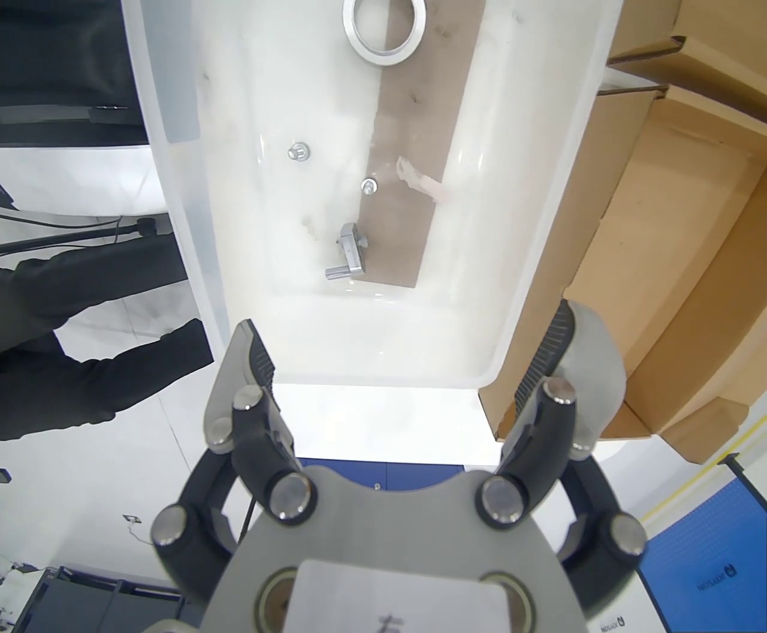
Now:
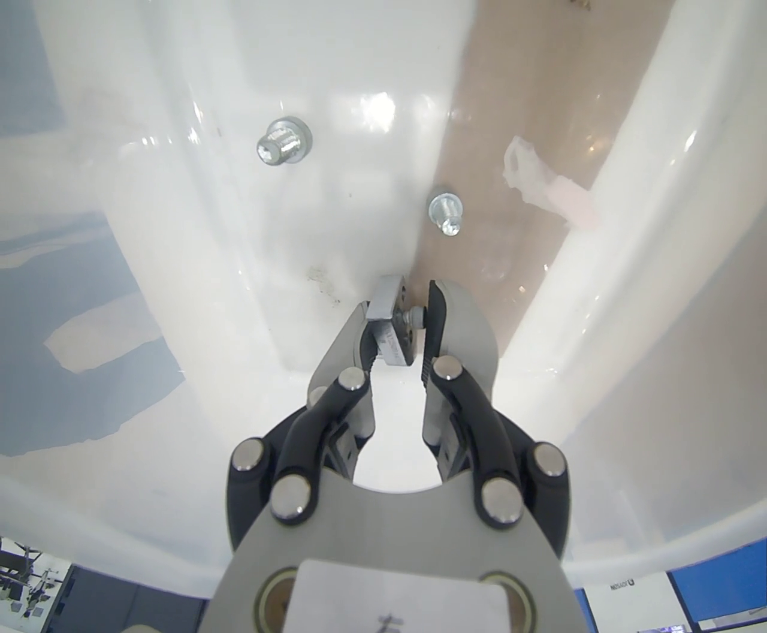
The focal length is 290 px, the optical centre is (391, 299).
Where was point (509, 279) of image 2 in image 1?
[409, 230]
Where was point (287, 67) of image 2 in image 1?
[302, 122]
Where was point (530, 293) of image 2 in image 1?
[421, 243]
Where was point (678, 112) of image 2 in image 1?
[475, 145]
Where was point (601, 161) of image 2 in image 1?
[442, 168]
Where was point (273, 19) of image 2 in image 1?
[298, 103]
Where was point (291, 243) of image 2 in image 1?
[296, 202]
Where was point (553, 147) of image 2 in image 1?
[418, 160]
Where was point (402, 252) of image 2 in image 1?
[352, 210]
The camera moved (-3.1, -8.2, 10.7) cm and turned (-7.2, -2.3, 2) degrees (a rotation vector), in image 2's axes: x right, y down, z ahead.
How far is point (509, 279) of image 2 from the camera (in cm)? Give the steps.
Same point in image 1: (409, 230)
Lens distortion: small
Without the rotation = (409, 230) rotated by (7.2, 2.3, -2) degrees = (418, 189)
Shift in x = 418 − 509 = -91 px
Pixels from centre = 418 − 391 = 27 px
Depth = (focal length × move right − pixels from centre × move ahead) ÷ shift = (290 × (-3.1) − 27 × 10.7) ÷ (-91) = (-899 − 288.9) ÷ (-91) = -1187.9 ÷ (-91) = 13.1 cm
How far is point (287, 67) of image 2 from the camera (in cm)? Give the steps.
Same point in image 1: (302, 122)
Lens distortion: too large to triangulate
Depth ≈ 8.1 cm
